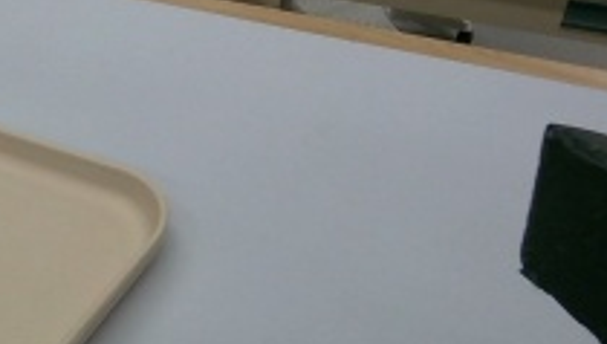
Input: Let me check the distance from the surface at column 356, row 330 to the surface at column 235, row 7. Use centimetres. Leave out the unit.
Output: 37.4
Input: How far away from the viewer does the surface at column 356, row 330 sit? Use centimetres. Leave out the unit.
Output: 21.1
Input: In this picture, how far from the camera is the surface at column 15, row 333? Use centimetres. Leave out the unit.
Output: 18.4
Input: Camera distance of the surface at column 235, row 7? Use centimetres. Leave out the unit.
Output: 52.5
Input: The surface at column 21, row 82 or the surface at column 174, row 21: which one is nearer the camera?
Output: surface at column 21, row 82
